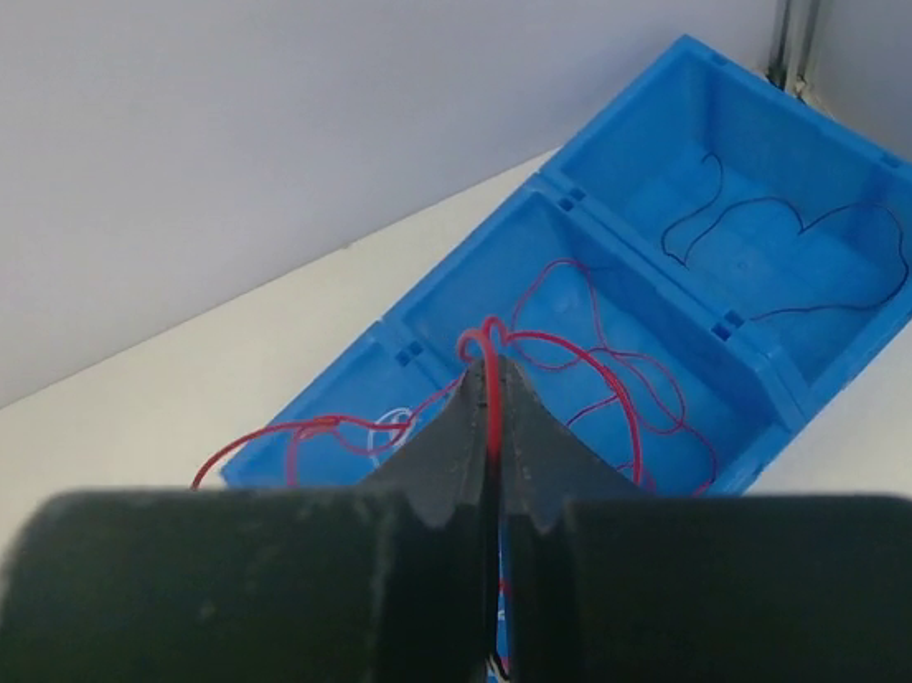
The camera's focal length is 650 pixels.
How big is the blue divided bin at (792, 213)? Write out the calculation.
Real size ≈ 24.2 cm
Edge pixels: (635, 82), (903, 325)
Apparent size = √((903 - 635)² + (325 - 82)²) = 362 px
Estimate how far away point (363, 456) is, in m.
0.516
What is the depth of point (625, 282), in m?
0.450
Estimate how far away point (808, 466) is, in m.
0.438
